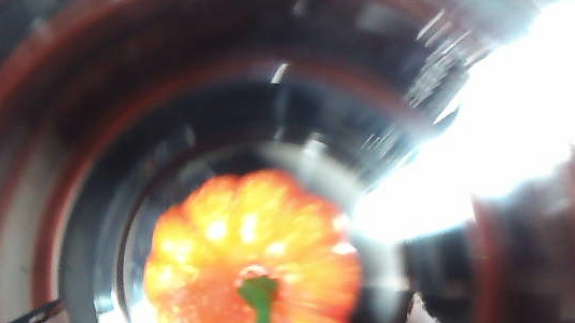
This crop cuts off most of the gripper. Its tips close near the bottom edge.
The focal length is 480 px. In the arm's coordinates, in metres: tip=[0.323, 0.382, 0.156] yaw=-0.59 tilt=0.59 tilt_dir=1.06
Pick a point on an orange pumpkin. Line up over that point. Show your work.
Orange pumpkin: pixel (253, 275)
Going straight down, the gripper lands at: (242, 315)
Gap right in the picture: about 0.004 m
Gap up in the picture: about 0.014 m
Picture right, in the arm's axes = (cos(yaw), sin(yaw)) = (cos(-0.59), sin(-0.59)) = (0.831, -0.556)
Picture up, in the arm's axes = (-sin(yaw), cos(yaw)) = (0.556, 0.831)
Move = gap right * picture right + gap up * picture up = 0.004 * (0.831, -0.556) + 0.014 * (0.556, 0.831) = (0.011, 0.009) m
New position = tip + move = (0.323, 0.382) + (0.011, 0.009) = (0.334, 0.391) m
Distance to move = sqrt(0.011^2 + 0.009^2) = 0.014 m
Lined up before the move (within 0.02 m)? 0.014 < 0.02, so yes
